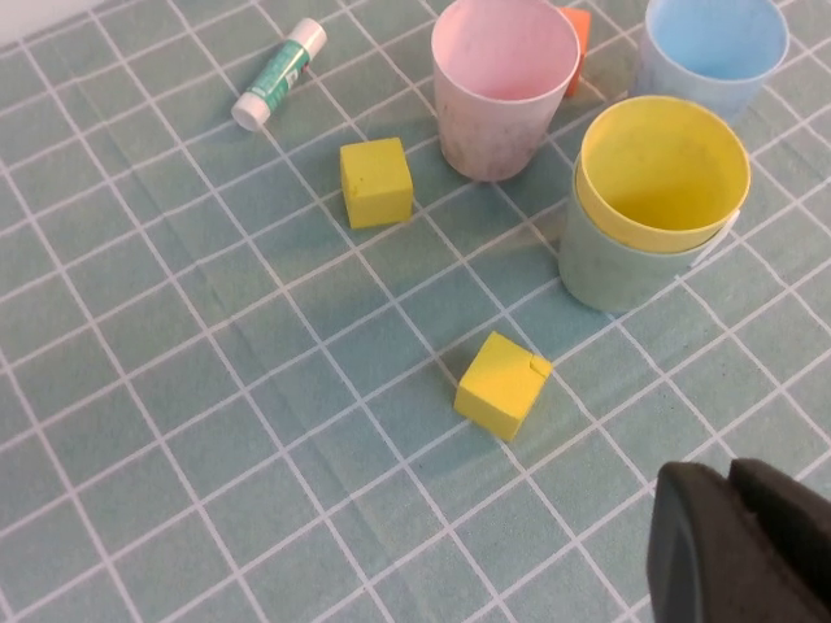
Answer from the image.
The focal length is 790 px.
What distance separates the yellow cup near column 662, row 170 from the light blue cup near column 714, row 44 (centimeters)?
roughly 10.3 cm
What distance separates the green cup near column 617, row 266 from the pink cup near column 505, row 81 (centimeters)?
roughly 14.9 cm
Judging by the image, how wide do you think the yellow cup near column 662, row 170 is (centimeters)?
roughly 7.8 cm
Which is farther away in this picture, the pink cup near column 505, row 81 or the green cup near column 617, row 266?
the pink cup
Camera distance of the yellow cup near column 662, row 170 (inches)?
roughly 16.4 in
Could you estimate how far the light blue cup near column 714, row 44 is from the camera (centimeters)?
roughly 46.1 cm
